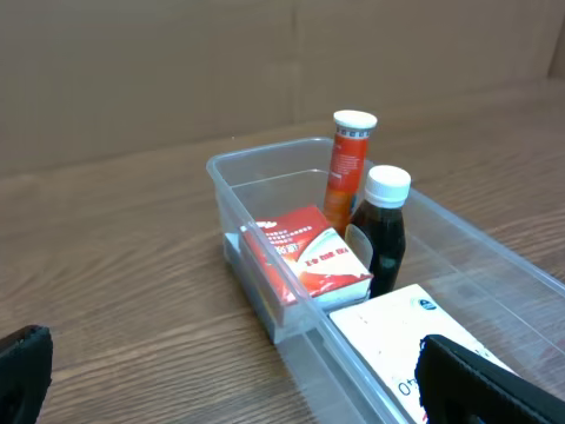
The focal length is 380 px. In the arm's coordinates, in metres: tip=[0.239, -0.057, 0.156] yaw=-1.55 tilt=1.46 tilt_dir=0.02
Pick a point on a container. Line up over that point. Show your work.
Container: at (529, 317)
Spot straight below the gripper: below the picture
Offset right in the picture: about 0.178 m
Offset up in the picture: about 0.099 m
Picture right, in the arm's axes = (cos(yaw), sin(yaw)) = (cos(-1.55), sin(-1.55)) = (0.021, -1.000)
Picture up, in the arm's axes = (-sin(yaw), cos(yaw)) = (1.000, 0.021)
Move = offset right * picture right + offset up * picture up = 0.178 * (0.021, -1.000) + 0.099 * (1.000, 0.021) = (0.103, -0.176) m
Target = tip + move = (0.239, -0.057) + (0.103, -0.176) = (0.342, -0.233) m
Distance to move = sqrt(0.103^2 + (-0.176)^2) = 0.204 m
Lined up before moving (within 0.02 m)? 0.204 >= 0.02, so no
